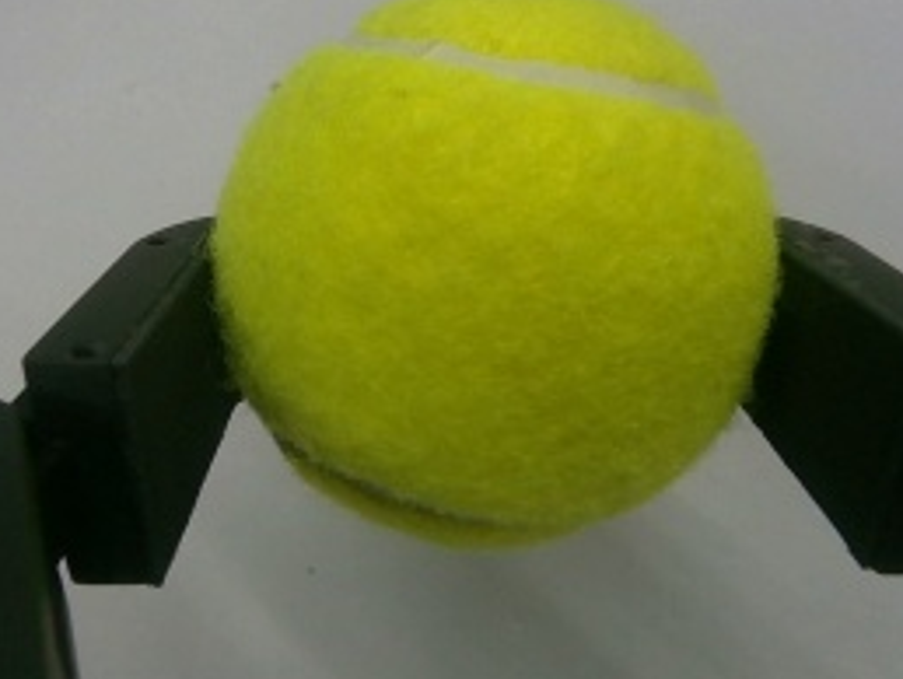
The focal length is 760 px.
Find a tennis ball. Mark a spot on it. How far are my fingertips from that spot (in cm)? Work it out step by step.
Where the fingertips would meet: pixel (489, 327), depth ≈ 11.2 cm
Tennis ball: pixel (495, 225), depth ≈ 7.1 cm
Forward = object depth - fingertip depth = 7.1 - 11.2 = -4.1 cm
Right of the fingertips ≈ -0.3 cm
Down from the fingertips ≈ -1.2 cm
Straight-line distance = √(forward² + right² + down²) = √((-4.1)² + (-0.3)² + (-1.2)²) = 4.3 cm
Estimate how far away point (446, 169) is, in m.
0.07
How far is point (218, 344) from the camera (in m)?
0.09
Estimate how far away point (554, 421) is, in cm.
7.5
